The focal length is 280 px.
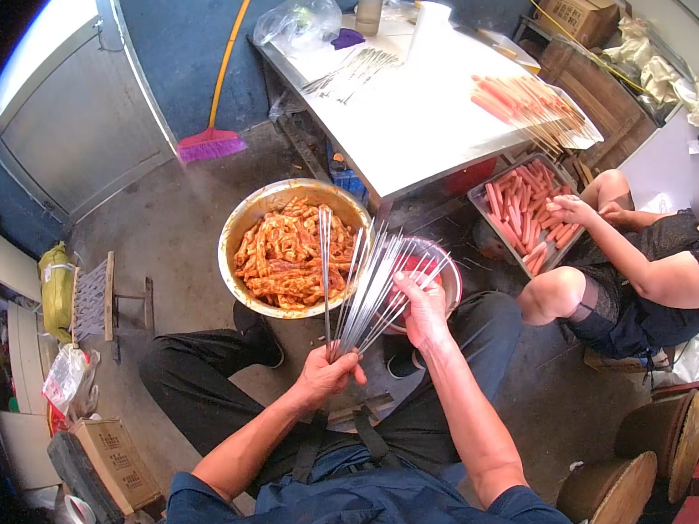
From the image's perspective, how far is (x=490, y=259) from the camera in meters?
0.92

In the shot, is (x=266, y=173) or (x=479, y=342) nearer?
(x=479, y=342)

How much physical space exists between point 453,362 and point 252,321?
0.62 meters

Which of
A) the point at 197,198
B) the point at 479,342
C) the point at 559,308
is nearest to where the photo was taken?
the point at 479,342

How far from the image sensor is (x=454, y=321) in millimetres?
453

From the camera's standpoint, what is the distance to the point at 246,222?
0.58 metres

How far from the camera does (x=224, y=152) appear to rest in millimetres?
1016

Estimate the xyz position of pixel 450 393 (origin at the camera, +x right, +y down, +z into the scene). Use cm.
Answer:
(14.1, 18.8, 34.8)

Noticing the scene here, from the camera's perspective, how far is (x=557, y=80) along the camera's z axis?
914mm

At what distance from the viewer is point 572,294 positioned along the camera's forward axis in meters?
0.44

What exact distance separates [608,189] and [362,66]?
2.919 ft

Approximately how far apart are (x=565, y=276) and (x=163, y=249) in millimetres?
1225

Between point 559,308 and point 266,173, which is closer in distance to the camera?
point 559,308

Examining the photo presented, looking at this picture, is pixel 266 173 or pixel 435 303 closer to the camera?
pixel 435 303

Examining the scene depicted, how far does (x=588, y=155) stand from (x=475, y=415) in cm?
138.6

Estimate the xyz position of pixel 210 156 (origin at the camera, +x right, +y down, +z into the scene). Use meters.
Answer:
(-0.586, -0.437, 0.998)

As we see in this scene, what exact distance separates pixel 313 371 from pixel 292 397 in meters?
0.05

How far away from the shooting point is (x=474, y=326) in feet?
1.33

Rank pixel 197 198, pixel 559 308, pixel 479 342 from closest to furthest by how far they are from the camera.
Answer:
pixel 479 342 < pixel 559 308 < pixel 197 198

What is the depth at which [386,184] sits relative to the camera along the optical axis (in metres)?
0.44

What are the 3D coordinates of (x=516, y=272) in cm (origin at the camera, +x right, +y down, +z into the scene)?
(61.9, 3.4, 90.7)

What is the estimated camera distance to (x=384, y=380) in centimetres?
78.0

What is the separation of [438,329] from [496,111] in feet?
1.72
